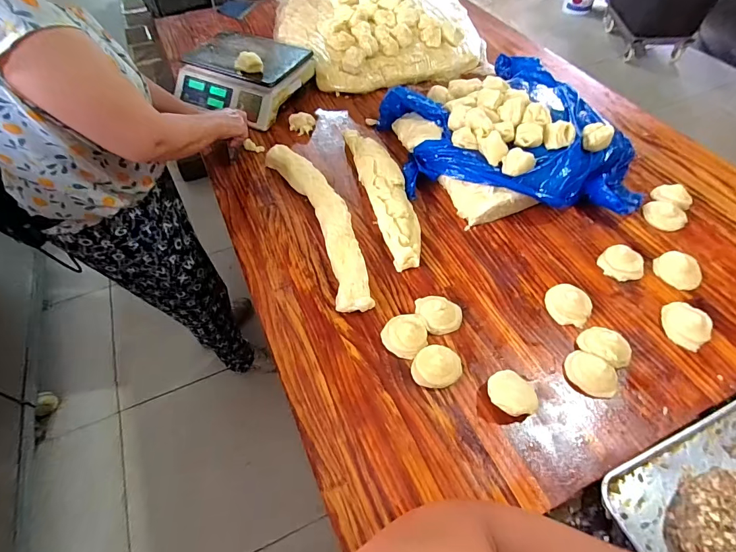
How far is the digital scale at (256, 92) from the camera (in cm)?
116.6
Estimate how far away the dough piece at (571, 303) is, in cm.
73.7
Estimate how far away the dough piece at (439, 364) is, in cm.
66.8
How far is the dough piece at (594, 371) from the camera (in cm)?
66.1
